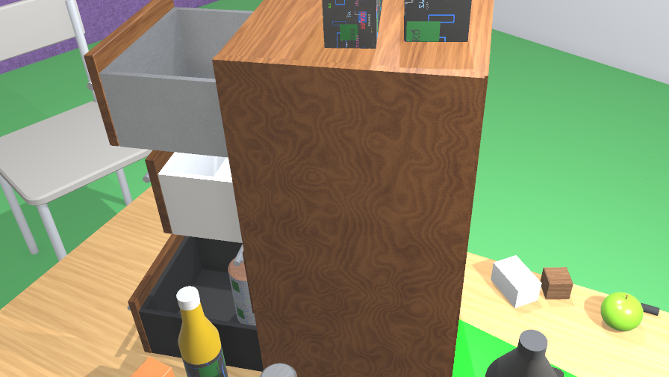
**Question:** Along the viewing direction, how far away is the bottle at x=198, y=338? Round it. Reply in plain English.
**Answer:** 0.90m from the camera.

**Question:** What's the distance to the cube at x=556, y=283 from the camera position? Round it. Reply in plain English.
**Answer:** 1.13m or so.

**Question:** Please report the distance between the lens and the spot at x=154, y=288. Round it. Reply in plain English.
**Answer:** About 1.05m from the camera.

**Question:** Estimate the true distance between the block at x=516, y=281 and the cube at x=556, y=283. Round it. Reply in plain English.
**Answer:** About 0.07m.

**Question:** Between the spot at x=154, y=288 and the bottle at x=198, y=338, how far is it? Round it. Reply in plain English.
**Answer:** That's roughly 0.19m.

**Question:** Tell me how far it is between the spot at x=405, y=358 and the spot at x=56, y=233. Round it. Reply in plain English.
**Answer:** Just about 1.32m.

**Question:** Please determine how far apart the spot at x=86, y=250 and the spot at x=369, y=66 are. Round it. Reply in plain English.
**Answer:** It's about 0.89m.

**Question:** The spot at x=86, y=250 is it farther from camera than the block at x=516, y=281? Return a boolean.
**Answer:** True

